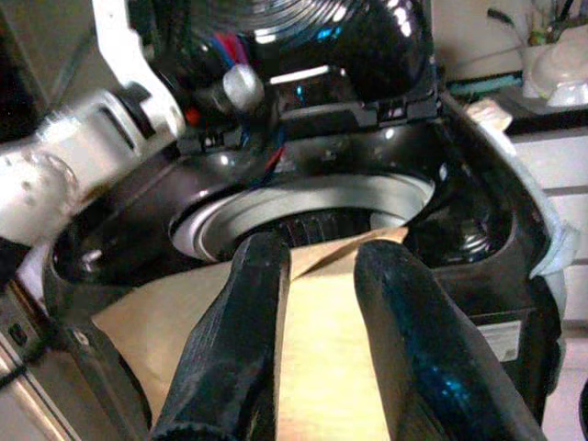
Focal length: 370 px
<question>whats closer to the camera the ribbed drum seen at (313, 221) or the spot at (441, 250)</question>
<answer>the spot at (441, 250)</answer>
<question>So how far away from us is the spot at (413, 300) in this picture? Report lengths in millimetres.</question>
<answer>around 69 millimetres</answer>
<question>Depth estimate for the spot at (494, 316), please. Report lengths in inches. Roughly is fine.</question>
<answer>around 13 inches</answer>
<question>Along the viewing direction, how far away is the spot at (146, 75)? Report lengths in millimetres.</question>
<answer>around 258 millimetres</answer>
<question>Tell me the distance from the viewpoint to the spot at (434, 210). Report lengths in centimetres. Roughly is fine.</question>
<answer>around 45 centimetres</answer>
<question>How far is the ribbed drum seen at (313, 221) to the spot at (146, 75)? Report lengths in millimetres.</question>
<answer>around 657 millimetres</answer>
